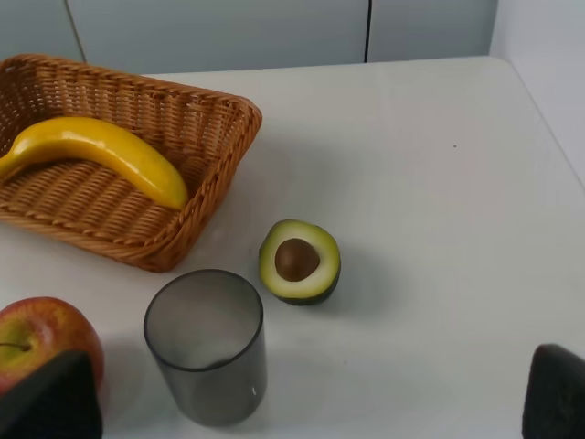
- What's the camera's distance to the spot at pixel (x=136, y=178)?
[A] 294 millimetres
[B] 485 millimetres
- [B] 485 millimetres
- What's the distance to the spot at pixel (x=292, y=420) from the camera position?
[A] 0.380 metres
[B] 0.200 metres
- [A] 0.380 metres
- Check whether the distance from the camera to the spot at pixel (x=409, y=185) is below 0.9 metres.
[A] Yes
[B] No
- [A] Yes
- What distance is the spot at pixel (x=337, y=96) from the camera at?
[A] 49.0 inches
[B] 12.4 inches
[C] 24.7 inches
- [C] 24.7 inches
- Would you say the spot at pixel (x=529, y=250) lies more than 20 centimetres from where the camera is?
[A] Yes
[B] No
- [A] Yes
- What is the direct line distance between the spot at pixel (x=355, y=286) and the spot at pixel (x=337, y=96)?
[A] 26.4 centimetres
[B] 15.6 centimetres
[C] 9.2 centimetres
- [A] 26.4 centimetres
